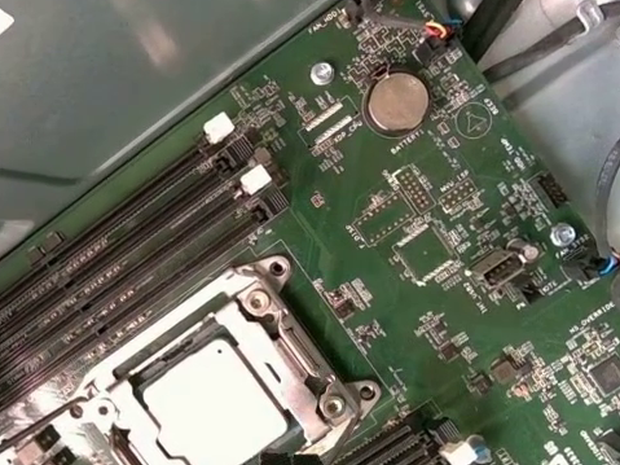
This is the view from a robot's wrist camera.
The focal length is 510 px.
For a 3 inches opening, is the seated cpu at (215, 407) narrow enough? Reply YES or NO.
YES
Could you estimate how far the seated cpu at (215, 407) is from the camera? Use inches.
roughly 7.2 inches
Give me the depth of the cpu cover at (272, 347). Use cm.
roughly 18.0 centimeters
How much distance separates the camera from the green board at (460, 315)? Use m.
roughly 0.183 meters
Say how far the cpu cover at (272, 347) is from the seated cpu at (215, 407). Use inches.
roughly 1.2 inches
